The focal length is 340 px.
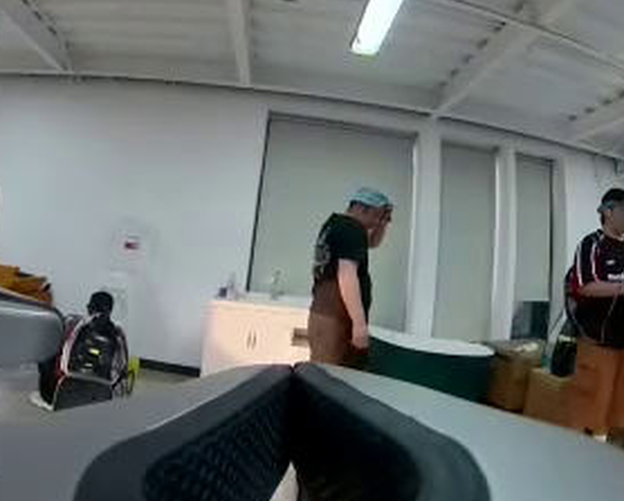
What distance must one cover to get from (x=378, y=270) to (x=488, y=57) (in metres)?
2.05

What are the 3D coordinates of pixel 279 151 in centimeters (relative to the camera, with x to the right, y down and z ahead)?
(-30.7, -93.7, 312.6)

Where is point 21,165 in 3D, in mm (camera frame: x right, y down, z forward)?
(-2942, -775, 2701)

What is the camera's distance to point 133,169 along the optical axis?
2.87 metres

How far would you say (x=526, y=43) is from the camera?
1853 millimetres

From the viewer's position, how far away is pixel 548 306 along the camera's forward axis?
3.48 metres

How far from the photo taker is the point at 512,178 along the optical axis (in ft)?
10.79

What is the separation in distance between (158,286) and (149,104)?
1.75m

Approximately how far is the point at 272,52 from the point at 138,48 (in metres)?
1.30

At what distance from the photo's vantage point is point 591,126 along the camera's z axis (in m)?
2.85

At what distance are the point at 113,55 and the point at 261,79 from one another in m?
1.55

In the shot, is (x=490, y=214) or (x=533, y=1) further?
(x=490, y=214)

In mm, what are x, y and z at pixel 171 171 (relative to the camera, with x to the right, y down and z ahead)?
(-1291, -703, 2913)

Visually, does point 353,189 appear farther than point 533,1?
Yes

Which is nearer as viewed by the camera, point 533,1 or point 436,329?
point 533,1

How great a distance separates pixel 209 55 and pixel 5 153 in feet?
7.93

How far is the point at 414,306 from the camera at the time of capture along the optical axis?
10.293ft

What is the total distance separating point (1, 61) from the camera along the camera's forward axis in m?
2.55

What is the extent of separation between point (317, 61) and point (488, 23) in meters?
1.44

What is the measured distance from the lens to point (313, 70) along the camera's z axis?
9.377ft

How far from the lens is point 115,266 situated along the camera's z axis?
259.3cm

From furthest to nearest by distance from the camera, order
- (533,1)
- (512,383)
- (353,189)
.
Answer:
(353,189), (512,383), (533,1)

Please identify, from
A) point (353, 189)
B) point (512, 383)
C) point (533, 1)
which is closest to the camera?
point (533, 1)
